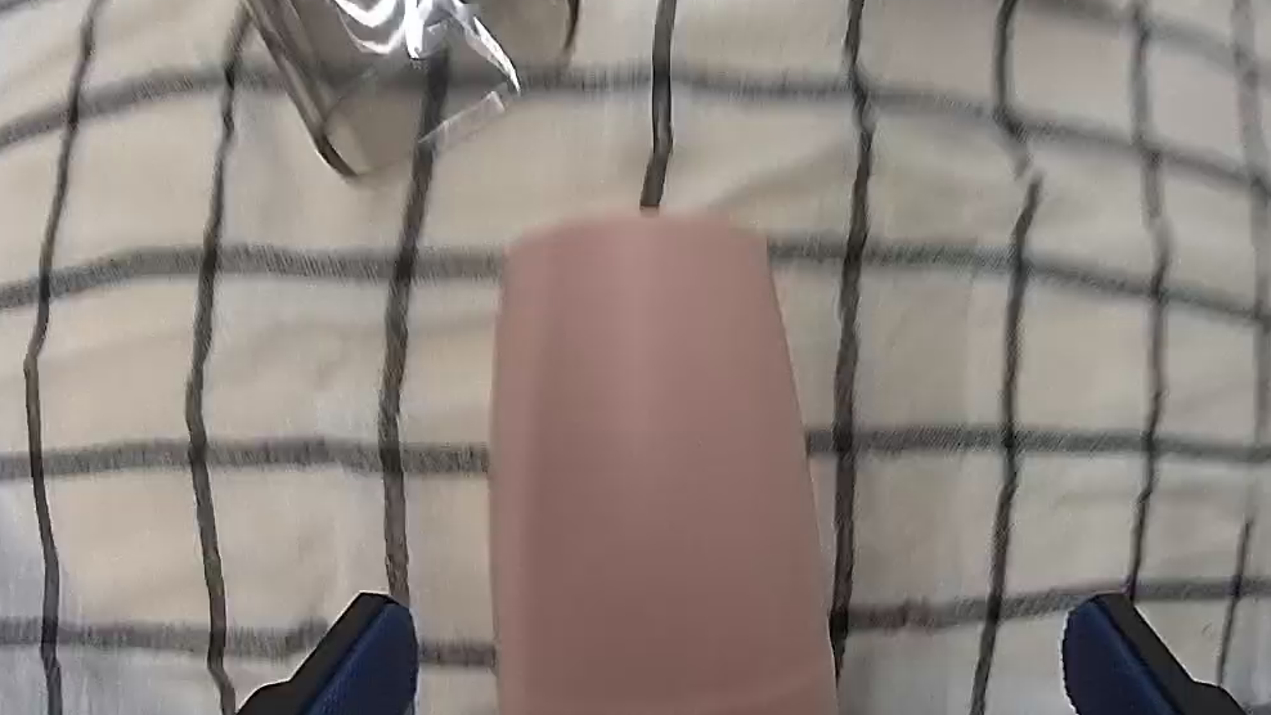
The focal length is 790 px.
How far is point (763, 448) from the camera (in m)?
0.15
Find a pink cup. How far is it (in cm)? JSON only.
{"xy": [659, 581], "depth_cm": 13.7}
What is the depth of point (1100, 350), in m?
0.23
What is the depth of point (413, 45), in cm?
13.5
